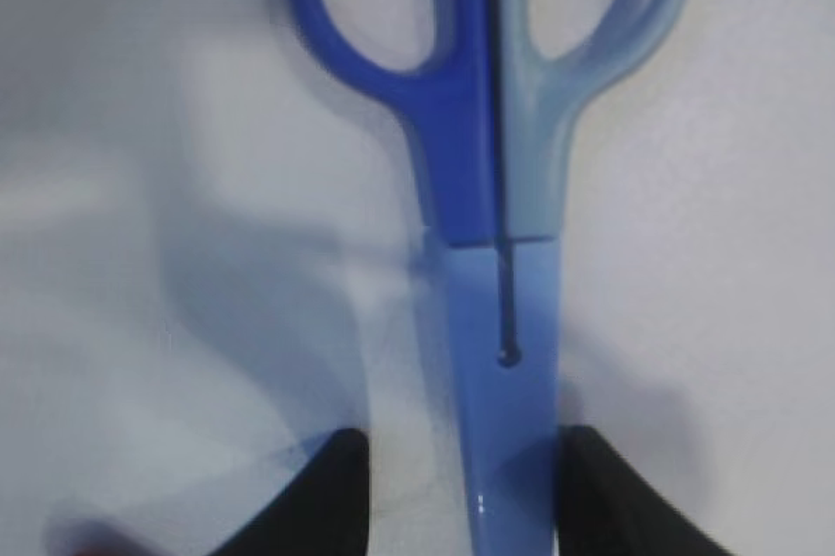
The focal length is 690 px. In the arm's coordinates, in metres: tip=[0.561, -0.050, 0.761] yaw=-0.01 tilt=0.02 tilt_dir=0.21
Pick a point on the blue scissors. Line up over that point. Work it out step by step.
Blue scissors: at (487, 111)
Spot straight below the gripper: (462, 474)
Offset right in the image ≈ 0.002 m
Offset up in the image ≈ 0.062 m
Image right, in the arm's axes = (cos(yaw), sin(yaw)) = (cos(-0.01), sin(-0.01)) = (1.000, -0.010)
Image up, in the arm's axes = (-sin(yaw), cos(yaw)) = (0.010, 1.000)
Move = offset right · image right + offset up · image up = 0.002 · (1.000, -0.010) + 0.062 · (0.010, 1.000) = (0.003, 0.062) m
New position = tip + move = (0.561, -0.050) + (0.003, 0.062) = (0.564, 0.012) m
Length of the move = √(0.003² + 0.062²) = 0.062 m
Lined up before the move (within 0.02 m)? 0.062 ≥ 0.02, so no
